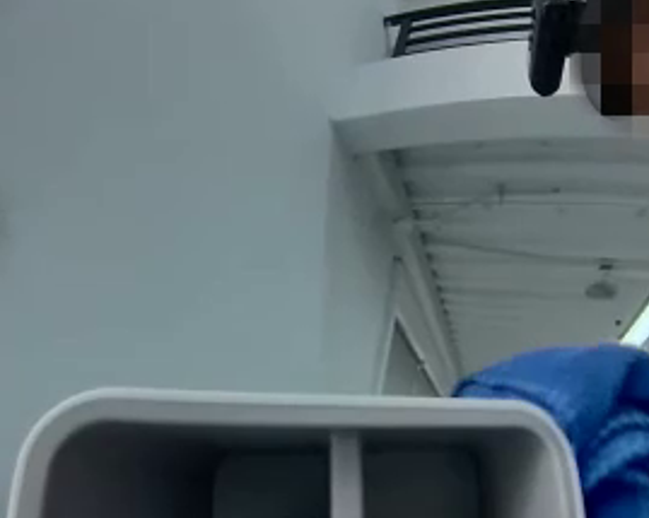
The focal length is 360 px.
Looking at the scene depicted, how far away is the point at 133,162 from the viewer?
2.417 feet

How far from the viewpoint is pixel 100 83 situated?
0.662 m

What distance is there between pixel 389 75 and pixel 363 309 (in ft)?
3.579

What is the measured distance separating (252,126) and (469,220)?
150.8cm

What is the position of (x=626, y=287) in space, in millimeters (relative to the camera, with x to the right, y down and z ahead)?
(2111, 108, 2123)

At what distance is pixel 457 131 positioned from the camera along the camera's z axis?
4.667ft

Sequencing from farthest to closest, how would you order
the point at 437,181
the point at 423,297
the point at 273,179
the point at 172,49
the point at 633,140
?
the point at 423,297
the point at 437,181
the point at 633,140
the point at 273,179
the point at 172,49

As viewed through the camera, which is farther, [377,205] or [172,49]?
[377,205]

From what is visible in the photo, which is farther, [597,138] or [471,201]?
[471,201]

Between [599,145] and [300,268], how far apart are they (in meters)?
1.474

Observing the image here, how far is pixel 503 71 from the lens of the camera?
132.7cm

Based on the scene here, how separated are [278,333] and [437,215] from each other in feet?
4.547

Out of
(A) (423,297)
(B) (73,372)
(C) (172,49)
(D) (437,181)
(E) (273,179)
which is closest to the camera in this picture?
(B) (73,372)

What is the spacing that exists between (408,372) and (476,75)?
8.554 ft

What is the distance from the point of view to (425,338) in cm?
316.7

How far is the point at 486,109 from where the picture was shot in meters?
1.307

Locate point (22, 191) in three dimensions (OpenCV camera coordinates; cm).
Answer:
(-51.0, -13.8, 53.7)

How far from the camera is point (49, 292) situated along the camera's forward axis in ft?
1.867

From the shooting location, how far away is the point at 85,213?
642 mm

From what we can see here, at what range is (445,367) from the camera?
146.65 inches

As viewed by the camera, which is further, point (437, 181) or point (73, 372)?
point (437, 181)

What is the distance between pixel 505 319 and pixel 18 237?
3212mm

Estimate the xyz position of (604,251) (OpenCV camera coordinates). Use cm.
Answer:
(172.2, -11.7, 194.8)
